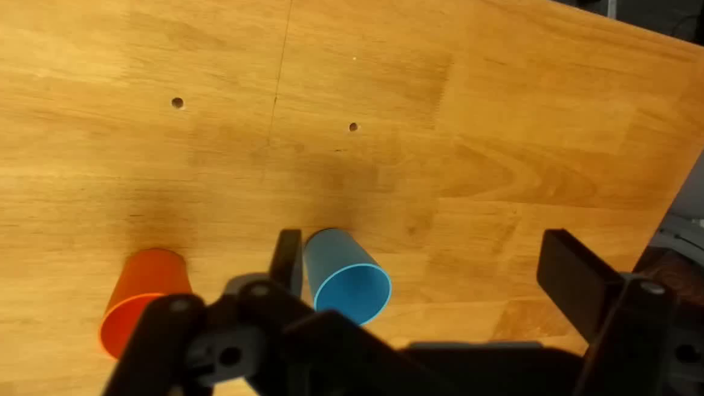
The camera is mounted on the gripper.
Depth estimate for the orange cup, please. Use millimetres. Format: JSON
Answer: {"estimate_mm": 378}
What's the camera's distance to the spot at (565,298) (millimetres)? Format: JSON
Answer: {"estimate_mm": 145}
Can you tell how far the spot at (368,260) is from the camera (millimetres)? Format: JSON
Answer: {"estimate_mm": 421}
